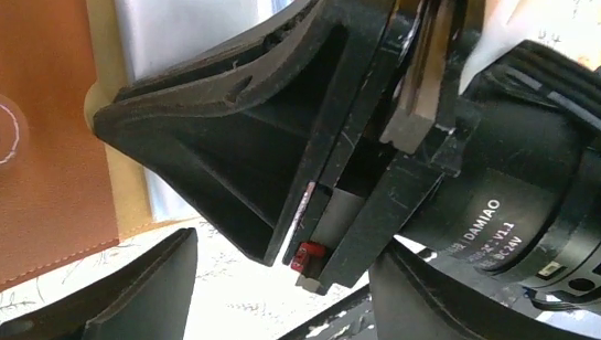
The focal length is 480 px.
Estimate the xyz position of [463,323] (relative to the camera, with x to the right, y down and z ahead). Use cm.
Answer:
(2.6, 2.5, 7.7)

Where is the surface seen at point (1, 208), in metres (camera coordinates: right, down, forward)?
(-0.093, 0.012, 0.144)

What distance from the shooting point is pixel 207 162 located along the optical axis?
145 mm

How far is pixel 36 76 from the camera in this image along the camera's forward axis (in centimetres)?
14.8

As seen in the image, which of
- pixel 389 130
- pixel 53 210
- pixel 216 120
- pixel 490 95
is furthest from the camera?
pixel 53 210

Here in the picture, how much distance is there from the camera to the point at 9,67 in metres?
0.14

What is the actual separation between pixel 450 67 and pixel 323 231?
61mm

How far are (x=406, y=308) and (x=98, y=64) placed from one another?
13.4 centimetres

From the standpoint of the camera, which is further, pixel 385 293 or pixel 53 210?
pixel 53 210

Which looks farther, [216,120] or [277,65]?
[216,120]

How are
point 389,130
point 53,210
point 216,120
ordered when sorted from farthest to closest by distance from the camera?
point 53,210 → point 216,120 → point 389,130

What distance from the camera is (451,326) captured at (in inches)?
2.99

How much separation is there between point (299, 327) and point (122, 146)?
0.479 feet

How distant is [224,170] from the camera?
145 mm

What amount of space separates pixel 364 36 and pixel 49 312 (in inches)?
2.90

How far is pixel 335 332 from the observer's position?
10.71 inches

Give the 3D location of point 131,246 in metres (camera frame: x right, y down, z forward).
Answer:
(-0.070, 0.032, 0.195)

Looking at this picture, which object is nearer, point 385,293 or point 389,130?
point 389,130

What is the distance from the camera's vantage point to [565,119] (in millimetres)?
112

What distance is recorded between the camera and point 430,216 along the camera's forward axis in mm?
119

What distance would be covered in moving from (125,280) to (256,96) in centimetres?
4.9

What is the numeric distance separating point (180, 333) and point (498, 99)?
100 millimetres

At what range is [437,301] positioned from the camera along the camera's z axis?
0.09 metres
